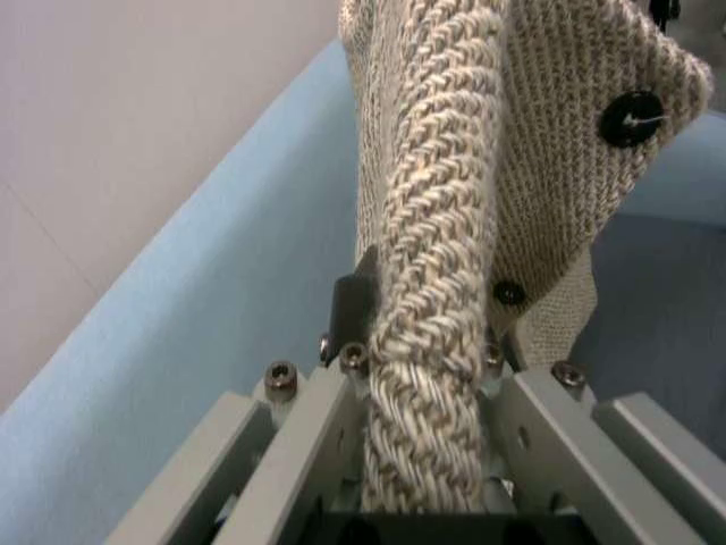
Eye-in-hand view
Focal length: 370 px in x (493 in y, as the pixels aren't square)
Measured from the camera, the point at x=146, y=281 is 434 mm away.
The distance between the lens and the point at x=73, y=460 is 344 mm.
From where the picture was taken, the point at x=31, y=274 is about 412 mm away.
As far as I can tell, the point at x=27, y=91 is 395 mm from the camera.
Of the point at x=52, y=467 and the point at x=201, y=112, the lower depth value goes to the point at x=52, y=467.
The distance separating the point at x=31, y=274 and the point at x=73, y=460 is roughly 180 mm.
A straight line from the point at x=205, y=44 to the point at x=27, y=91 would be 247 mm long.
